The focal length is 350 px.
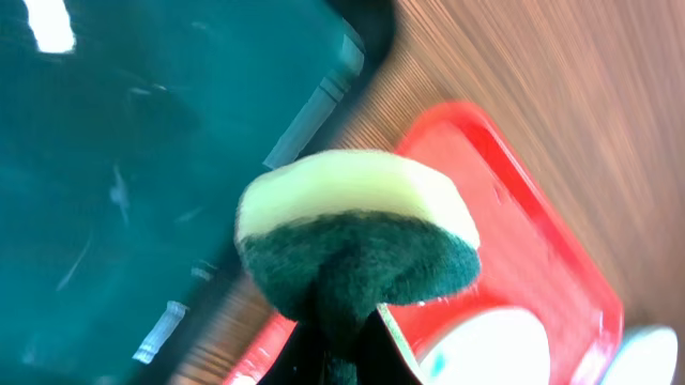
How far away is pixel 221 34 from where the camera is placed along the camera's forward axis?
0.565 feet

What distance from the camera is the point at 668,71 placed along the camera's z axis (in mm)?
359

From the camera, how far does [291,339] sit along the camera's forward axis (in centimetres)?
7.0

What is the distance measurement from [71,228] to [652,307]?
63.9cm

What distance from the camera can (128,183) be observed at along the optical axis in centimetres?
16.9

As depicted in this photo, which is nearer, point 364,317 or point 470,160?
point 364,317

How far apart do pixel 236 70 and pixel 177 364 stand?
16.9cm

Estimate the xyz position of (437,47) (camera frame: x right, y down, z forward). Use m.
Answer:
(0.063, -0.098, 0.232)

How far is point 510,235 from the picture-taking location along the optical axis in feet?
0.986

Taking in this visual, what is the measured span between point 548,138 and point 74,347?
0.362 meters

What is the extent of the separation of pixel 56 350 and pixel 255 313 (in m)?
0.098

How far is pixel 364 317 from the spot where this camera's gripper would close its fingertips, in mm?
20

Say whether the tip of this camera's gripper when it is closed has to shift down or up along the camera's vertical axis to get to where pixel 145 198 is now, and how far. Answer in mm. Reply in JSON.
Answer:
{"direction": "up", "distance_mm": 31}

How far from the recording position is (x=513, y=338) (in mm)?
334

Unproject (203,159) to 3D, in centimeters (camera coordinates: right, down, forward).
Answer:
(-7.3, -1.8, 18.1)

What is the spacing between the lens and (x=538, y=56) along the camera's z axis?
0.901 feet

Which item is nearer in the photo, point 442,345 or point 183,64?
point 183,64

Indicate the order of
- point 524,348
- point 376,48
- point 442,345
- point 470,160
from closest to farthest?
point 376,48, point 470,160, point 442,345, point 524,348

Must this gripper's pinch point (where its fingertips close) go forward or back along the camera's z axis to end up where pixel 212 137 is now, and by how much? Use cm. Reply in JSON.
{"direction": "forward", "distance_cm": 8.6}

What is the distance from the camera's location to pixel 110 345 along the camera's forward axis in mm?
181

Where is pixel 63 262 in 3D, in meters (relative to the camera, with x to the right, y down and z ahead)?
(-0.133, 0.033, 0.164)

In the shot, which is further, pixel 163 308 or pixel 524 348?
pixel 524 348

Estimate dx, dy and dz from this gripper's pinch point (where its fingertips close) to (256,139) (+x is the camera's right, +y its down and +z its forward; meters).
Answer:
(-0.047, -0.063, 0.095)

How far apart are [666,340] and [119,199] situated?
2.217 ft

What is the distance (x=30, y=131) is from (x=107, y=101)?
0.032m

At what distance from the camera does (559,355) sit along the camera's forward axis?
0.381 meters

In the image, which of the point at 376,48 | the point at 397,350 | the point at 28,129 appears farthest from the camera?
the point at 376,48
